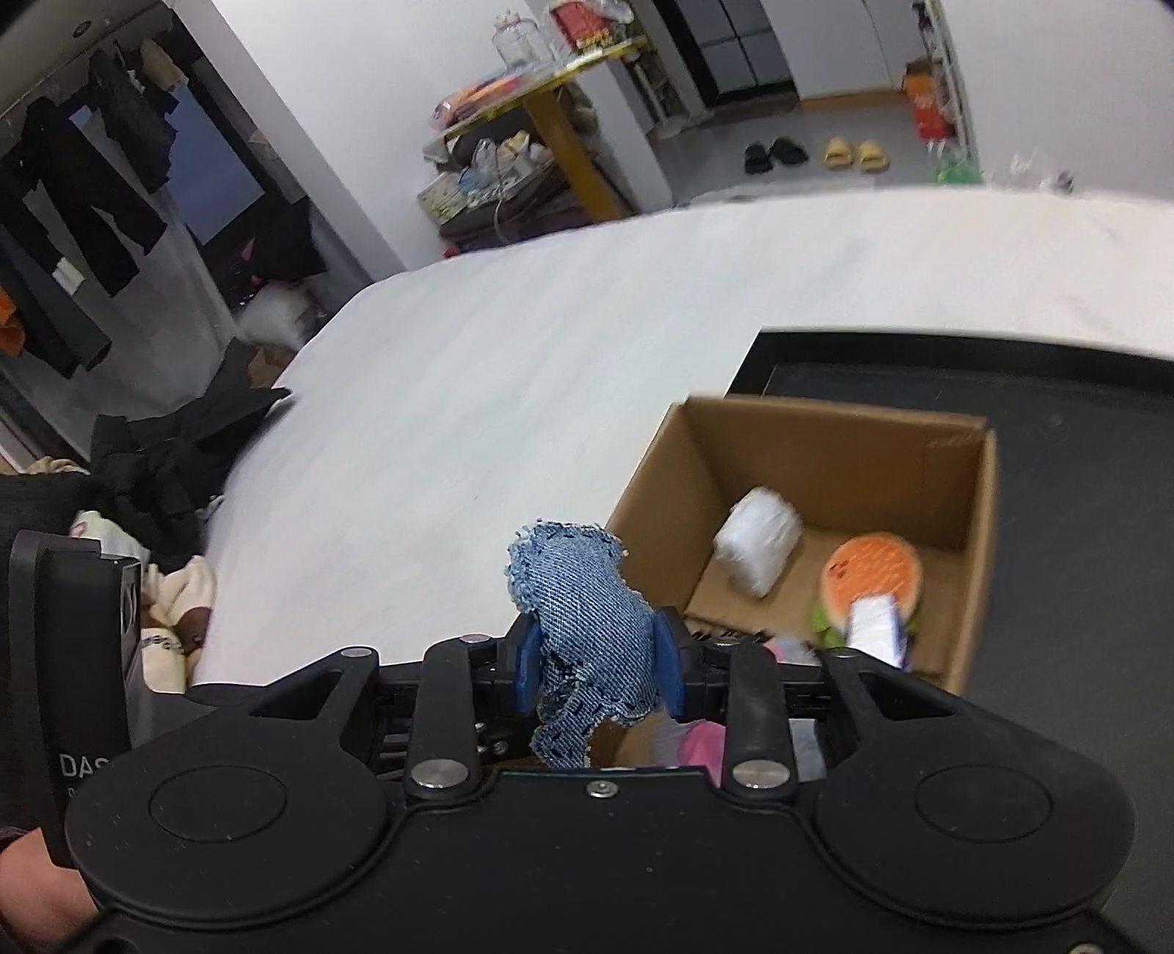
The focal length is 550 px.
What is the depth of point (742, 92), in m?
2.479
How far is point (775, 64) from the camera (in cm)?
222.8
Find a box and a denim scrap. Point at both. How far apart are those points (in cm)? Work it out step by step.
Box: pixel (915, 475), depth ~ 21.9 cm
Denim scrap: pixel (596, 654), depth ~ 11.7 cm
Difference across the image ~ 14.6 cm
Depth difference = 21.9 - 11.7 = 10.2 cm
Total distance = sqrt(difference across the image**2 + depth difference**2) = sqrt(14.6**2 + 10.2**2) = 17.8 cm
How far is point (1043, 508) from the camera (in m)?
0.231
